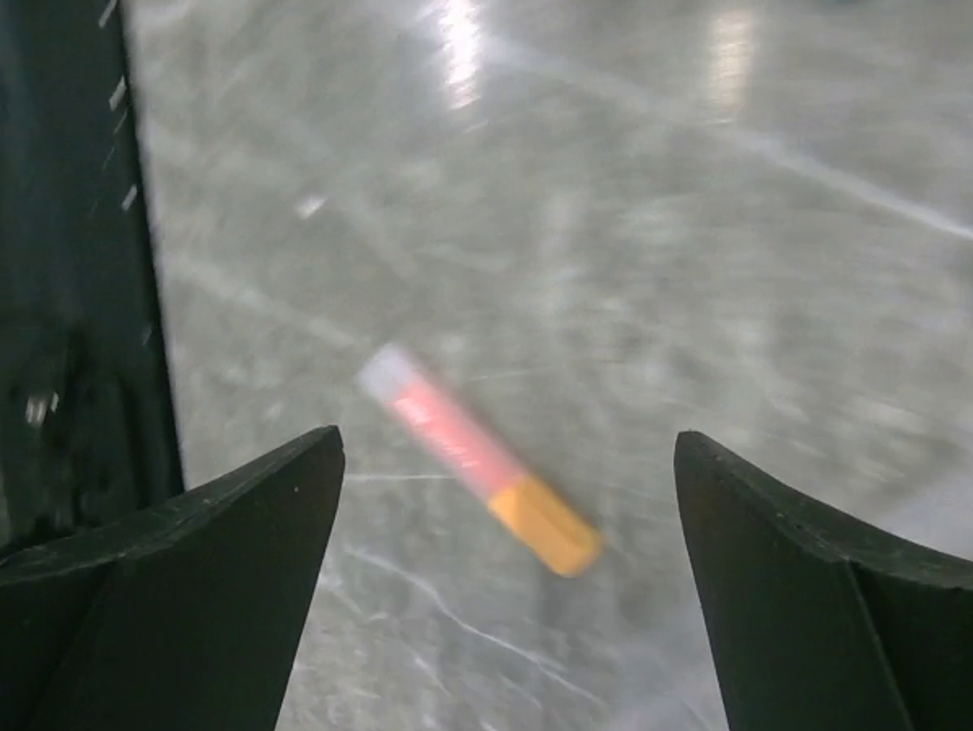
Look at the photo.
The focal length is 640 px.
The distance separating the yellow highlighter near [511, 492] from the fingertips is 10.8 centimeters.
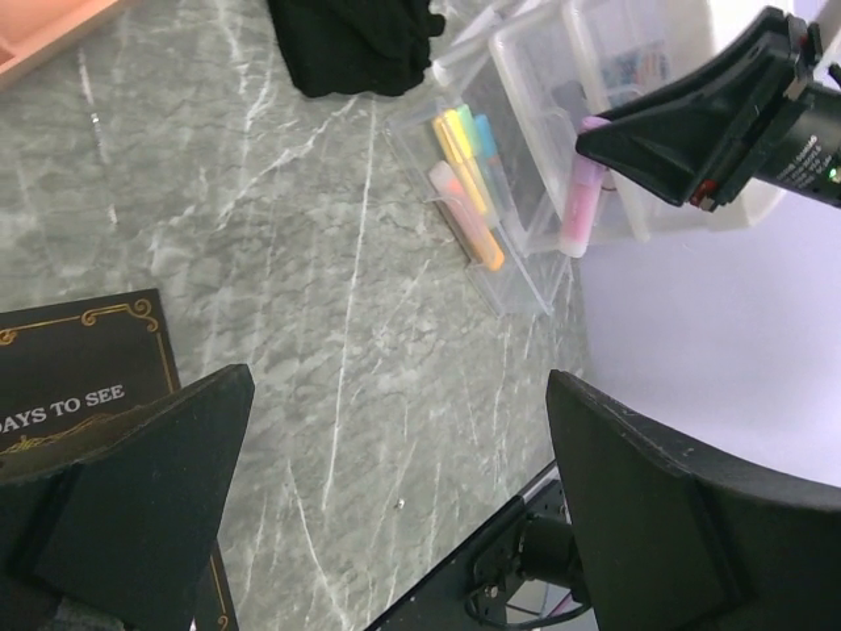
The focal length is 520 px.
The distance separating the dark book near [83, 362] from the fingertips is 17.7 centimeters.
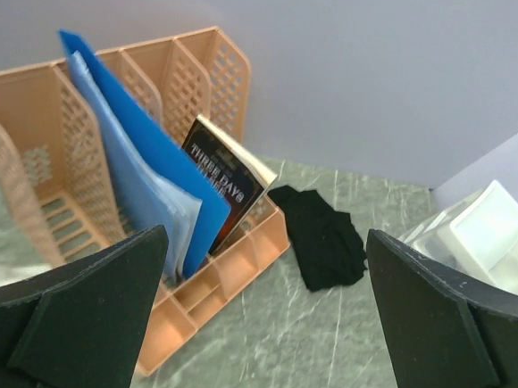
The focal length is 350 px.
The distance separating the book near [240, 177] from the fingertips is 36.5 centimeters.
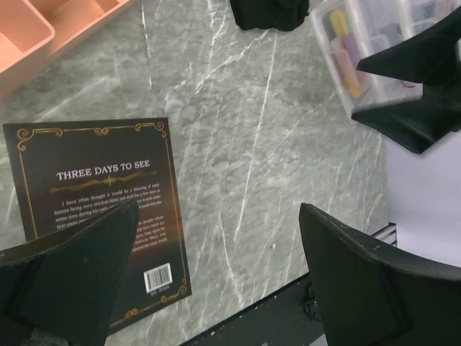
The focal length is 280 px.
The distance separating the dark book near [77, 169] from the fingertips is 17.0 centimeters.
